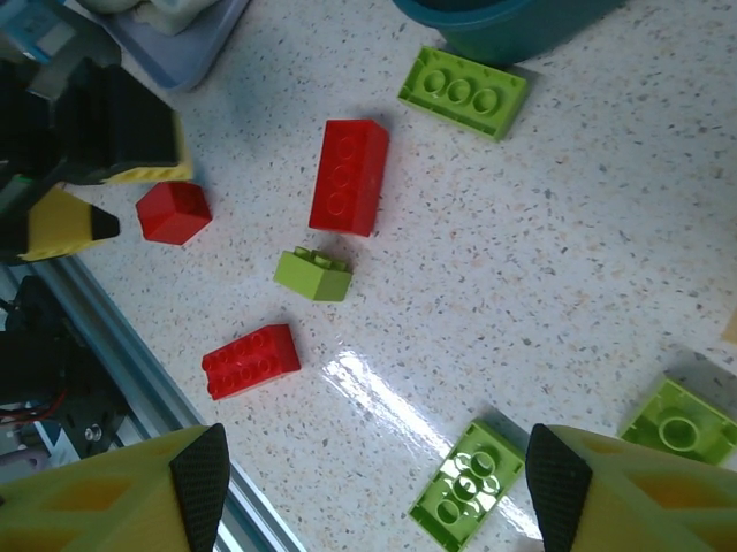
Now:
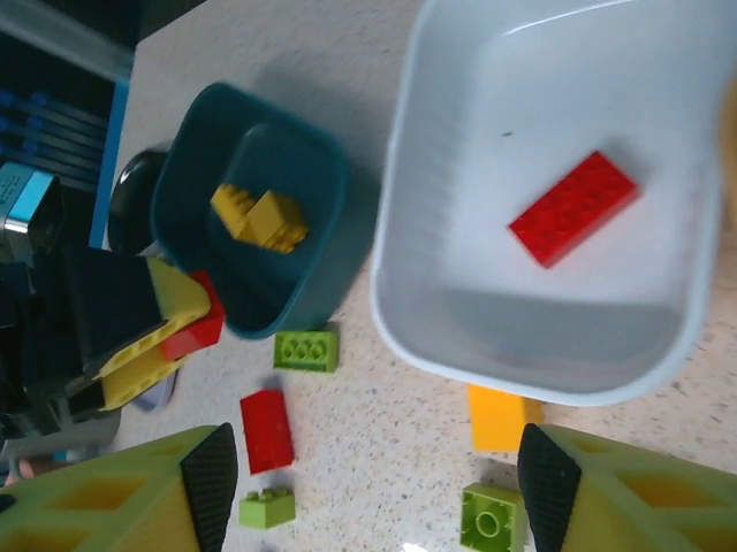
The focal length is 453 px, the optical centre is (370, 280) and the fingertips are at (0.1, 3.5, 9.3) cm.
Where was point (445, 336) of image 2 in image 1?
out of view
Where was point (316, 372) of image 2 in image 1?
[466, 130]
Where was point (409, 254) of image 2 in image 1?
out of view
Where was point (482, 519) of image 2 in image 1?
[669, 427]
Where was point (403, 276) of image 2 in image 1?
out of view
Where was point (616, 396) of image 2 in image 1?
out of view
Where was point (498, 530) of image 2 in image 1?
[696, 443]
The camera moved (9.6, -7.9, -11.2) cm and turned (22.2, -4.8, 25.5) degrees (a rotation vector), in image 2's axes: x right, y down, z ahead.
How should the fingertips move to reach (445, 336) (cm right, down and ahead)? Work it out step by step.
Same point in image 1: out of view, so can't triangulate
Depth by eye: about 29.3 cm
Right of the camera = (x - centre x) * depth / focal length = (445 - 370) * 29.3 / 453 = 4.9 cm
Down from the camera = (y - centre y) * depth / focal length = (336 - 280) * 29.3 / 453 = 3.6 cm
Offset = (right, down, depth) - fingertips = (4.9, 3.6, 29.3) - (0.1, 3.5, 9.3) = (4.8, 0.1, 20.0) cm
Is that point where the fingertips would close? no
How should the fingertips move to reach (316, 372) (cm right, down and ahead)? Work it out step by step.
Same point in image 1: (466, 130)
Lens distortion: small
Corrected for the turn = (466, 130) rotated by (-22.2, 4.8, -25.5) degrees = (465, 271)
Disparity in x = 465 - 316 = 149 px
Pixels from centre = 465 - 370 = 95 px
Depth = (focal length * move right - pixels from centre * move ahead) / disparity = (453 * 9.6 - 95 * (-11.2)) / 149 = (4348.8 - (-1064)) / 149 = 5412.8 / 149 = 36.3 cm
Right of the camera = (x - centre x) * depth / focal length = (316 - 370) * 36.3 / 453 = -4.3 cm
Down from the camera = (y - centre y) * depth / focal length = (372 - 280) * 36.3 / 453 = 7.4 cm
Offset = (right, down, depth) - fingertips = (-4.3, 7.4, 36.3) - (0.1, 3.5, 9.3) = (-4.4, 3.9, 27.0) cm
Is that point where the fingertips would close? no
